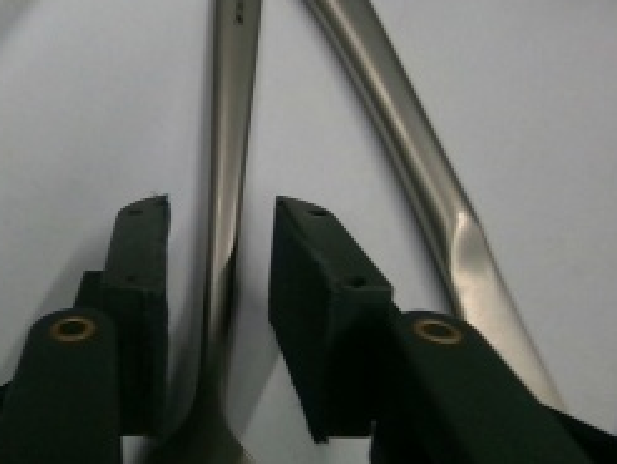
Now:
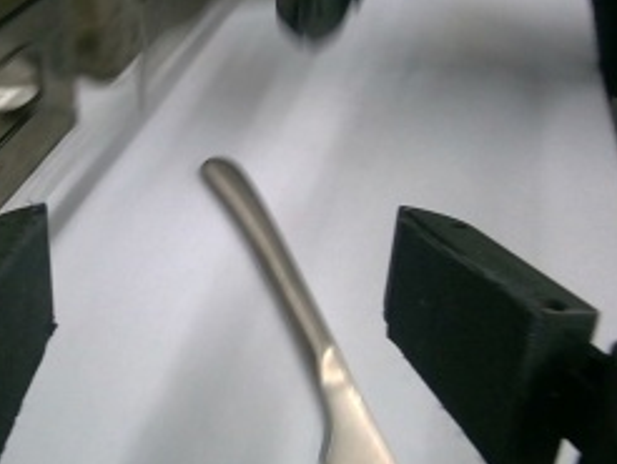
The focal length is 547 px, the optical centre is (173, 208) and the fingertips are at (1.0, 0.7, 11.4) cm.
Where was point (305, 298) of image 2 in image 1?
[429, 140]
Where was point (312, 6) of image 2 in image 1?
out of view
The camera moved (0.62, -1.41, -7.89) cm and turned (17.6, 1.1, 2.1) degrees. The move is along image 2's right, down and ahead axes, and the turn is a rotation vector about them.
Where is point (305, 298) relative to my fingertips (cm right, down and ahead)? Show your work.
Match in image 1: (429, 140)
Lens distortion: small
Without the rotation = (429, 140) rotated by (-17.6, -1.1, -2.1) degrees = (418, 300)
Parallax in x = 418 - 305 = 113 px
Pixels from centre = 418 - 173 = 245 px
Depth = (focal length * move right - pixels from centre * move ahead) / parallax = (547 * 0.62 - 245 * (-7.89)) / 113 = (339.14 - (-1933.05)) / 113 = 2272.19 / 113 = 20.1 cm
Right of the camera = (x - centre x) * depth / focal length = (305 - 173) * 20.1 / 547 = 4.9 cm
Down from the camera = (y - centre y) * depth / focal length = (298 - 208) * 20.1 / 547 = 3.3 cm
From the fingertips = (right, down, depth) - fingertips = (4.9, 3.3, 20.1) - (1.0, 0.7, 11.4) = (3.9, 2.6, 8.7) cm
Between the fingers? no
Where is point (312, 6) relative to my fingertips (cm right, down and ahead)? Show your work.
Match in image 1: out of view, so can't triangulate
Estimated depth: about 19.6 cm
Right of the camera = (x - centre x) * depth / focal length = (312 - 173) * 19.6 / 547 = 5.0 cm
Down from the camera = (y - centre y) * depth / focal length = (6 - 208) * 19.6 / 547 = -7.2 cm
From the fingertips = (right, down, depth) - fingertips = (5.0, -7.2, 19.6) - (1.0, 0.7, 11.4) = (4.0, -7.9, 8.2) cm
Between the fingers? no
